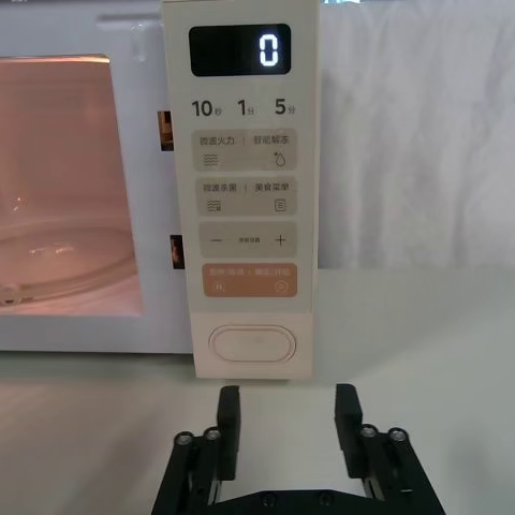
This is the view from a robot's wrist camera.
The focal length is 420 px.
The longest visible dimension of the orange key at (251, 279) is 5.8 centimeters.
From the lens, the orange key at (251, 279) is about 26.4 centimeters away.
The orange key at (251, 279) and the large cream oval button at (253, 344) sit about 4.8 centimeters from each other.
